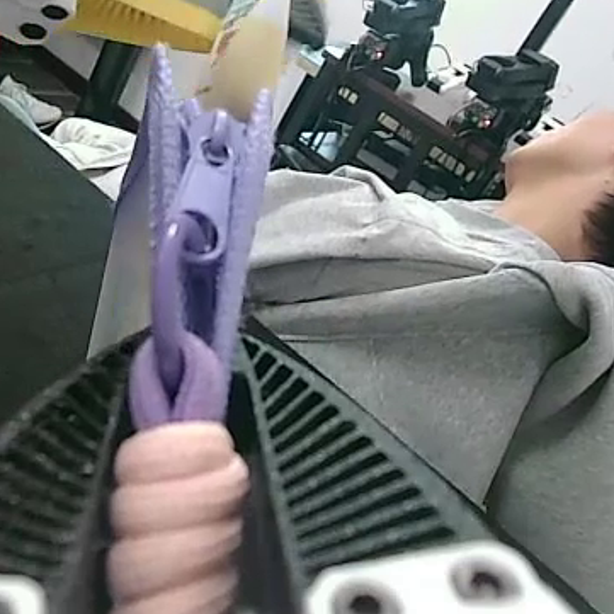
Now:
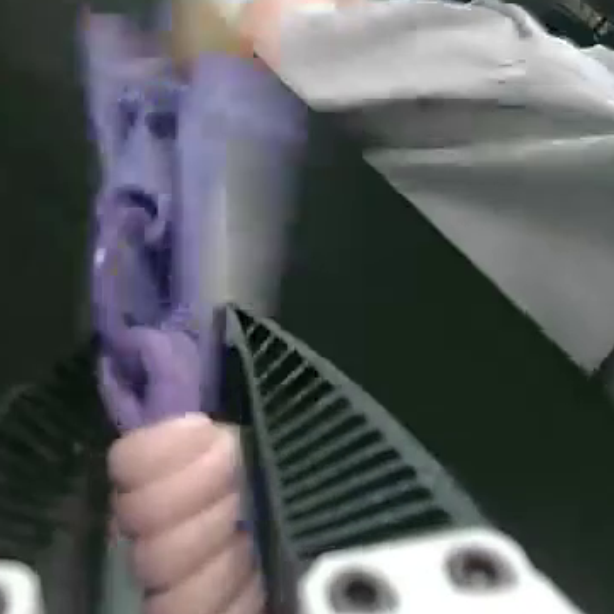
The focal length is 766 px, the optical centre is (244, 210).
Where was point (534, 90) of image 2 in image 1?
[393, 245]
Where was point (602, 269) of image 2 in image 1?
[471, 399]
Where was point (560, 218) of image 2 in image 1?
[429, 356]
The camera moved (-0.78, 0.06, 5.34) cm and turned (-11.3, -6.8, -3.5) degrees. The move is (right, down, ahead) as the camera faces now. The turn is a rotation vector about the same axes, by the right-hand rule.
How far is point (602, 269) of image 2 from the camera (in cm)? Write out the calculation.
In image 1: (471, 399)
Lens distortion: small
Without the rotation = (471, 399) rotated by (11.3, 6.8, 3.5) degrees = (558, 265)
Disparity in x = 558 - 602 = -44 px
Pixels from centre = 558 - 244 = 314 px
Depth = (focal length * move right - pixels from centre * move ahead) / disparity = (766 * (-0.78) - 314 * 5.34) / (-44) = (-597.48 - 1676.76) / (-44) = -2274.24 / (-44) = 51.7 cm
